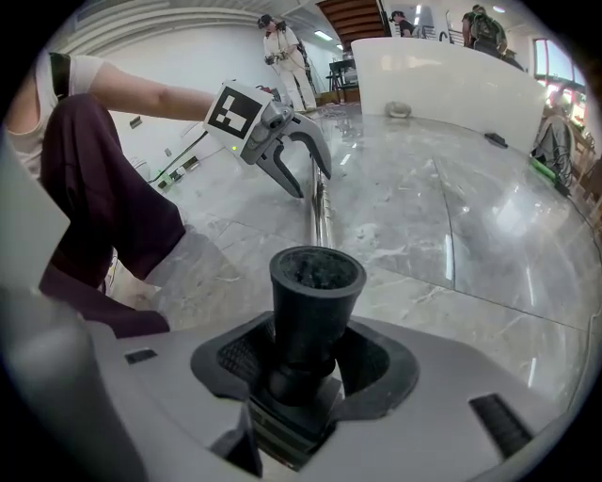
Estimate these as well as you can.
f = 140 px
less depth (the spot at 216,186 vs the spot at 390,240) - The spot at 390,240
the spot at 326,255 or the spot at 228,309 nearer camera - The spot at 326,255
Euclidean distance the spot at 390,240 to the spot at 216,186 - 62 centimetres
camera-to-spot at 277,160 distance - 21 centimetres
nearer item, the spot at 417,243 vs the spot at 241,165 - The spot at 417,243
the spot at 417,243 distance from the spot at 241,165 - 72 centimetres
Euclidean the spot at 277,160–the spot at 326,255 - 20 centimetres
